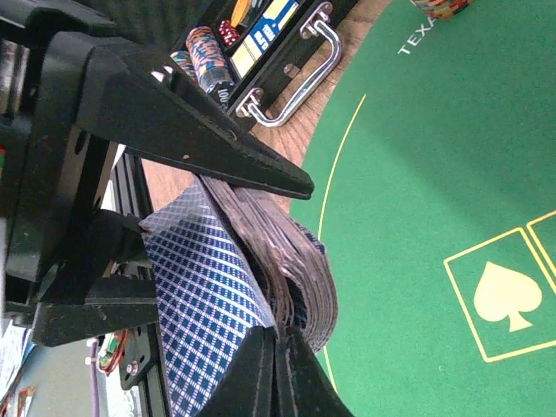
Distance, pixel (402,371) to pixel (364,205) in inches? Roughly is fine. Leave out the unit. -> 4
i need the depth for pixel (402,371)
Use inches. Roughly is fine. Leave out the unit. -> 9
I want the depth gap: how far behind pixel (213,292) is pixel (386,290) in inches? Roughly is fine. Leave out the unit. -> 5
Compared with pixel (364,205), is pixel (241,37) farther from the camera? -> yes
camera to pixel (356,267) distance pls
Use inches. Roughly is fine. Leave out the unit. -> 10
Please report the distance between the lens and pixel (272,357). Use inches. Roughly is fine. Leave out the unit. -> 3
